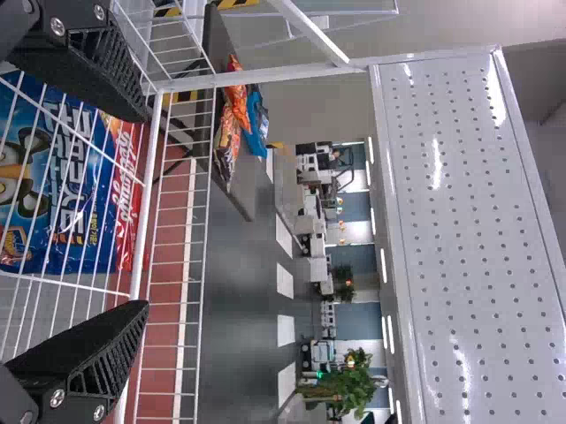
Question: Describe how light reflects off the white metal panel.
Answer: The panel's glossy surface shows several bright, glaring highlights.

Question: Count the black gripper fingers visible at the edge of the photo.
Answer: Two gripper fingers

Question: What's the camera depth reading for pixel (30, 242)? Measure in centimeters.
Answer: 41.6

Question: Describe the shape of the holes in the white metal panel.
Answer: The holes are small and round.

Question: Judging by depth only, is pixel (215, 157) nearer to the viewer than the perforated white panel near (470, 220)?
Answer: No.

